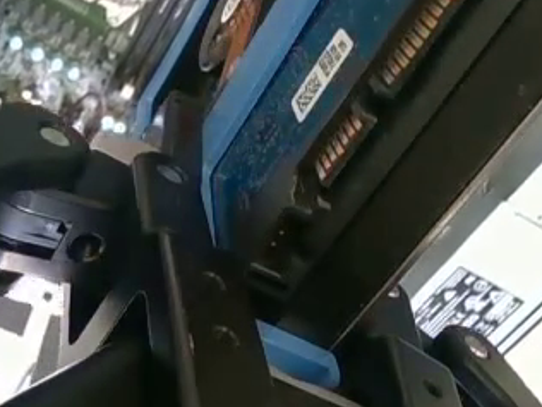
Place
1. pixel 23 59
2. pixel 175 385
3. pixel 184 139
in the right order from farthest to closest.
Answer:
pixel 23 59
pixel 184 139
pixel 175 385

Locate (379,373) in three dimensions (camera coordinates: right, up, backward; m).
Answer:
(0.016, -0.025, -0.100)

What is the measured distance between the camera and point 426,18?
0.297ft

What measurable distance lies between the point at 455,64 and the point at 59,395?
63 mm

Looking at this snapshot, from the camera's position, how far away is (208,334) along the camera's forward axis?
0.080m

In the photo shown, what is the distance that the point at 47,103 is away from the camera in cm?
46.1

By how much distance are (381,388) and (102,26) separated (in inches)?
15.38

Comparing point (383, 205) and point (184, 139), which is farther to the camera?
point (184, 139)

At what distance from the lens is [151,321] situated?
84mm

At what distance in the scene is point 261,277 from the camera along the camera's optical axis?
0.105 metres

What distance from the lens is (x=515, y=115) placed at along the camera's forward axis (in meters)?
0.090

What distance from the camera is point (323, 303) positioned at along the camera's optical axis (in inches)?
4.15

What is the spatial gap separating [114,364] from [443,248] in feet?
1.072

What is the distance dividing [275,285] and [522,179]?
0.935ft

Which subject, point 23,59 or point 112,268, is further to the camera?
point 23,59

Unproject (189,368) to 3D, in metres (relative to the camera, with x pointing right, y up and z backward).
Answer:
(-0.009, -0.018, -0.073)

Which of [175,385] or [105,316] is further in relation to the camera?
[105,316]

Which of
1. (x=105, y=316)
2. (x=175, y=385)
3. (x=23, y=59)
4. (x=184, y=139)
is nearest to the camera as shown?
(x=175, y=385)

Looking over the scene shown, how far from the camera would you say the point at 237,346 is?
81 mm

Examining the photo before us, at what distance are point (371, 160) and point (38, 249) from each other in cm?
5.2

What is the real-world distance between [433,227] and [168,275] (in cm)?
3.8

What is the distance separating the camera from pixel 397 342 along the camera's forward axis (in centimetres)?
10.4

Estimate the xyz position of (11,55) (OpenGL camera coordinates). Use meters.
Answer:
(-0.174, 0.099, -0.441)
